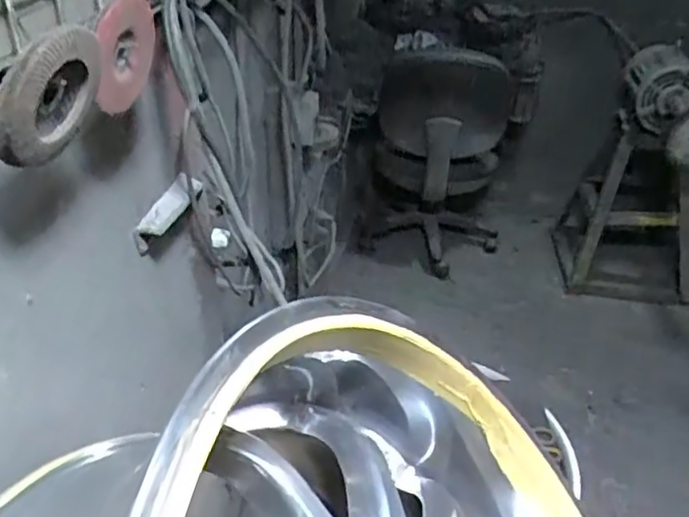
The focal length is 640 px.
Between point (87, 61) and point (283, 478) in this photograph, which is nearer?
point (283, 478)

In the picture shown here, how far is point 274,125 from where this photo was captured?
120.5cm

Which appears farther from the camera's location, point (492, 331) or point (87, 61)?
point (492, 331)

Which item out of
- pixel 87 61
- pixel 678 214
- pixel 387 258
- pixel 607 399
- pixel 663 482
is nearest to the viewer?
pixel 87 61

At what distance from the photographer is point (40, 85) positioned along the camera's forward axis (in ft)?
1.297

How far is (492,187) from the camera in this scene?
2021 millimetres

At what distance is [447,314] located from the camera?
179.2 centimetres

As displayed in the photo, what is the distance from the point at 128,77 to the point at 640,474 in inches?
56.22

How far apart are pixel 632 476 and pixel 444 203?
3.046 ft

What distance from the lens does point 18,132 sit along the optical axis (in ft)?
1.297

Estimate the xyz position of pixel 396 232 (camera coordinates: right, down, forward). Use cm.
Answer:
(16.9, -8.4, 206.9)

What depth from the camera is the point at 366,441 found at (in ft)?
1.565

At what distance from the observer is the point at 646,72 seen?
5.814ft

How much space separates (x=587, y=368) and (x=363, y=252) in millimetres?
769

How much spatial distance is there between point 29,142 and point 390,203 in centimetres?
172.7

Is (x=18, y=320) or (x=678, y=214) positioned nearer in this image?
(x=18, y=320)

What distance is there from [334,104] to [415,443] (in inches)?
45.88

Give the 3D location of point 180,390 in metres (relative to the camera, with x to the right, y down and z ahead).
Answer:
(-0.209, 0.168, 0.809)

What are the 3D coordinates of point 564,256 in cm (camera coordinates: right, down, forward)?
(70.1, -0.6, 204.2)

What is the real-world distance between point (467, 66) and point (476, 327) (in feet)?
2.358

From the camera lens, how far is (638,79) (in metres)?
1.784

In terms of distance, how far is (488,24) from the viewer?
1.674m

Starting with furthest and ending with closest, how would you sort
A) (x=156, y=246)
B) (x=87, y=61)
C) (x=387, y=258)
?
(x=387, y=258), (x=156, y=246), (x=87, y=61)
